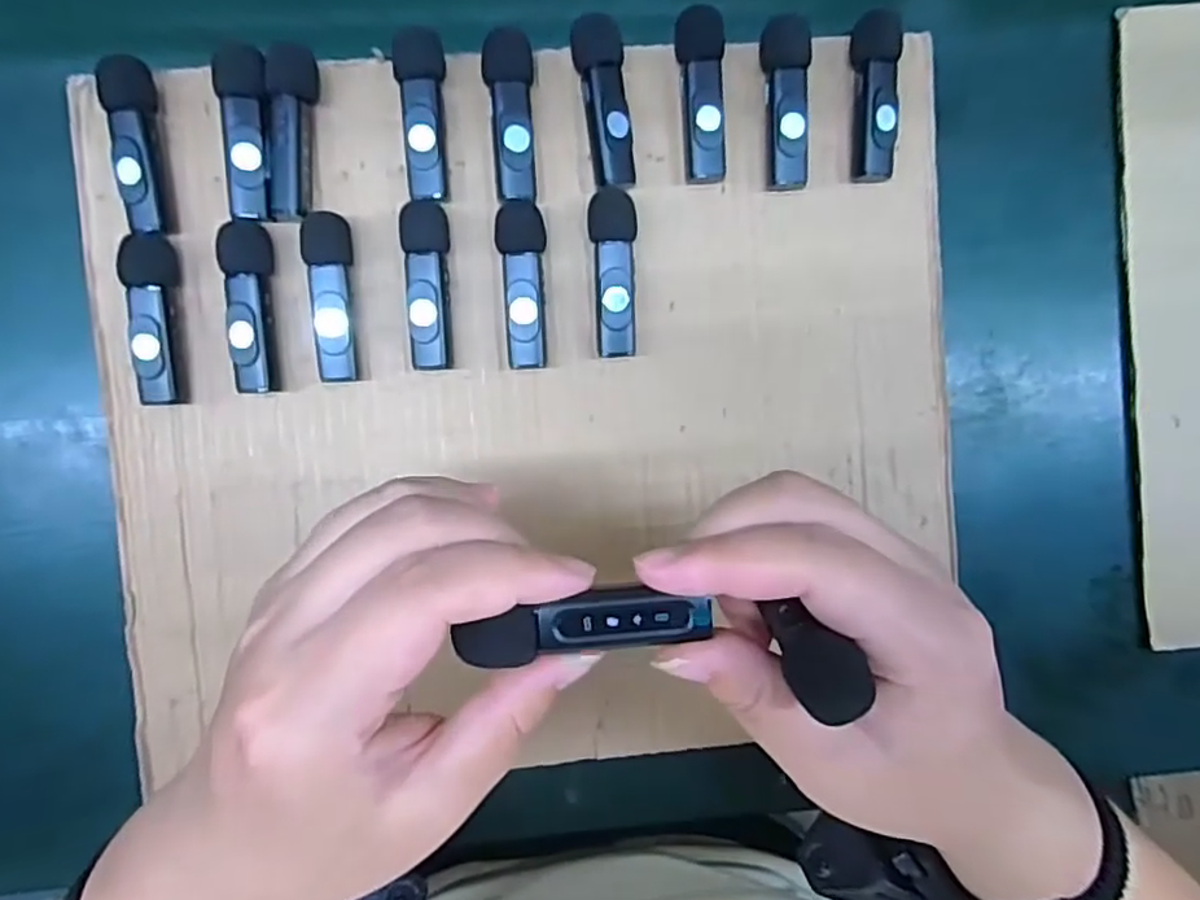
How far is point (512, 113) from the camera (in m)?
0.29
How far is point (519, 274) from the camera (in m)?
0.29
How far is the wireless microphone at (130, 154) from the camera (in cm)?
28.7
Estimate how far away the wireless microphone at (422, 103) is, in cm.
29.5
